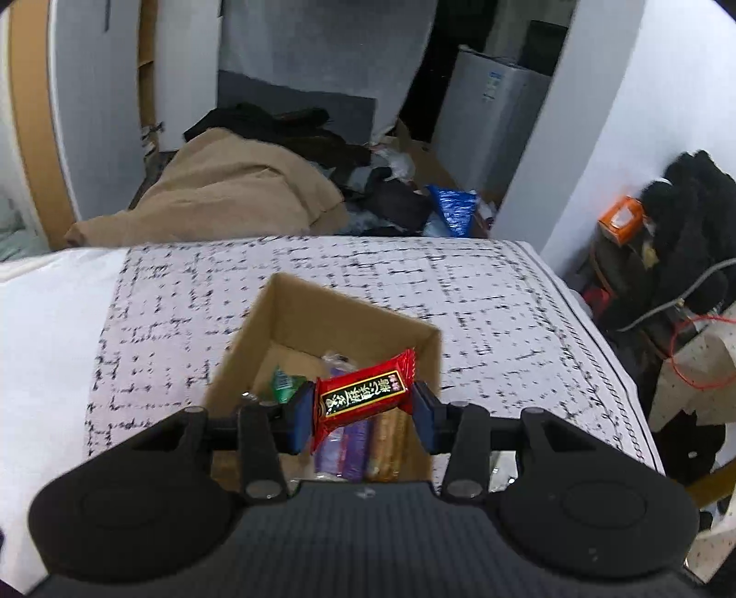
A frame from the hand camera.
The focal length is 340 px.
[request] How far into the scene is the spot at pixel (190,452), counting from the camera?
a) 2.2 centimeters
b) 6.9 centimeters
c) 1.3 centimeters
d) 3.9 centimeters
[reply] b)
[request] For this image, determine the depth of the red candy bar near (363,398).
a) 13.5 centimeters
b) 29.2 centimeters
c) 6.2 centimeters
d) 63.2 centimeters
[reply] a)
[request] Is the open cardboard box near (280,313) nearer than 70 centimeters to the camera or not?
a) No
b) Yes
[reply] b)
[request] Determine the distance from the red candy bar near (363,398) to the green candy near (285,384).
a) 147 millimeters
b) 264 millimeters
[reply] a)
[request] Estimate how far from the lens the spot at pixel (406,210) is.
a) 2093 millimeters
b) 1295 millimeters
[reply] b)
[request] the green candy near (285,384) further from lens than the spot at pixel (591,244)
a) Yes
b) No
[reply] b)
